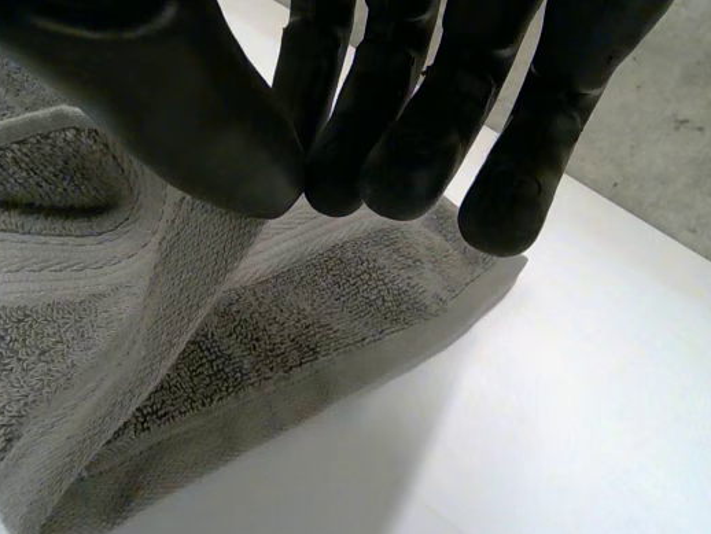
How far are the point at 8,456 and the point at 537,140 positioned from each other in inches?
5.74

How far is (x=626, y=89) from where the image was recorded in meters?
0.592

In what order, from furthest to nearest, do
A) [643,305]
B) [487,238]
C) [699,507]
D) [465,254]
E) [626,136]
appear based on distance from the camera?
[626,136] → [643,305] → [465,254] → [699,507] → [487,238]

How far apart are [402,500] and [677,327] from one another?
310mm

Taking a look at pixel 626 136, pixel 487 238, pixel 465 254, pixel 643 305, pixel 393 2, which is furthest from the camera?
pixel 626 136

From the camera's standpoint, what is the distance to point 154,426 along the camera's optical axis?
0.521 ft

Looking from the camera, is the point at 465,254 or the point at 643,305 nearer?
the point at 465,254

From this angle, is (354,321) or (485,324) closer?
(354,321)

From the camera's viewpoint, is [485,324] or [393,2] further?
[485,324]

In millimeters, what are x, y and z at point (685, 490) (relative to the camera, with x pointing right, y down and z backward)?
(153, 104, -256)

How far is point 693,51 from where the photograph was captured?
55.6 centimetres

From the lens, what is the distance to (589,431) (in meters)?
0.258

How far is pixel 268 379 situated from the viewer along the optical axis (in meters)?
0.191

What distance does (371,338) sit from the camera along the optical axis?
9.15 inches

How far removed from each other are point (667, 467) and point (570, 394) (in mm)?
54

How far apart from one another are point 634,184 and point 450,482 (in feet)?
1.768

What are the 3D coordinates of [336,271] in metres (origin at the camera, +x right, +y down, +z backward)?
(-0.009, 0.002, -0.246)

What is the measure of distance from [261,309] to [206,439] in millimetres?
59

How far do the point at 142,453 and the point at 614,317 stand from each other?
0.318 metres

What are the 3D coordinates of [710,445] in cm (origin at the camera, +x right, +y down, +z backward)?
(18.9, 9.5, -29.5)

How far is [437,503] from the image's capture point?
0.624 feet

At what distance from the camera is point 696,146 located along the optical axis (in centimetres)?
58.5

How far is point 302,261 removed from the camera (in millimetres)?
238
